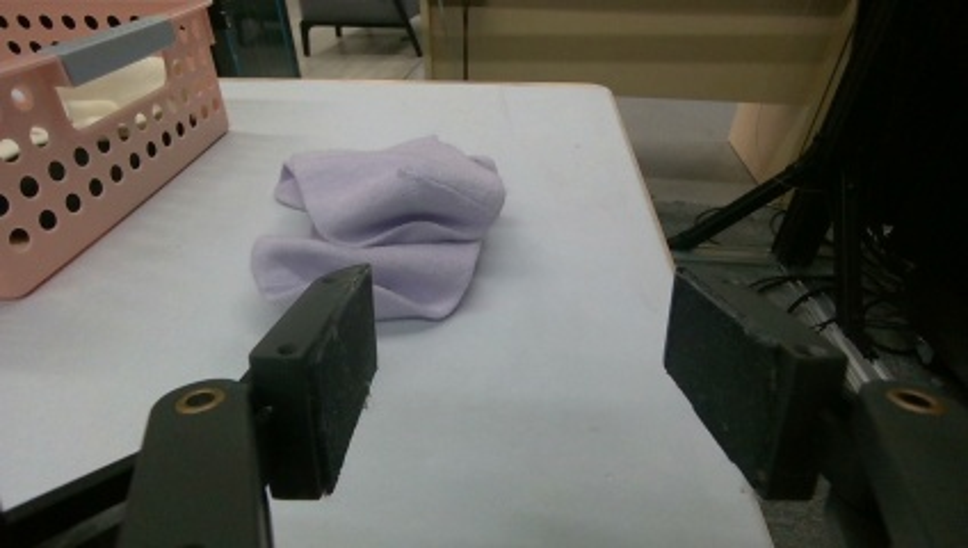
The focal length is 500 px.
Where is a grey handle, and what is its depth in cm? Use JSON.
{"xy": [119, 46], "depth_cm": 22.6}
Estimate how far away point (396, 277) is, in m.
0.189
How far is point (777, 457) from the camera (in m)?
0.069
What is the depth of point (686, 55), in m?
1.428
